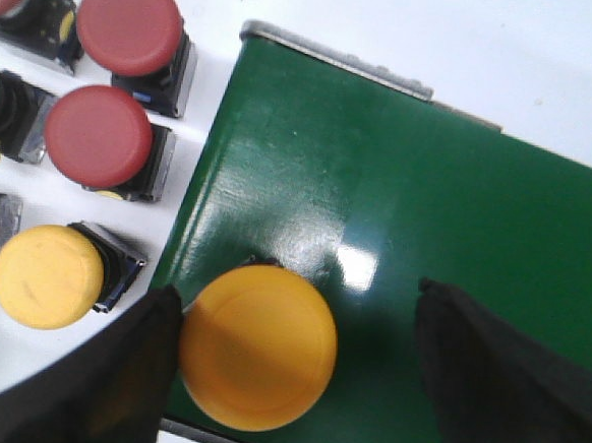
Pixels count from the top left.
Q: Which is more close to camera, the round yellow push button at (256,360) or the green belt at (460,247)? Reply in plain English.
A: The round yellow push button is closer.
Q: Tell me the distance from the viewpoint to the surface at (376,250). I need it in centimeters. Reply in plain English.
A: Approximately 20.1cm.
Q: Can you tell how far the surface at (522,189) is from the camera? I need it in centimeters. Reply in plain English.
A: About 20.6cm.
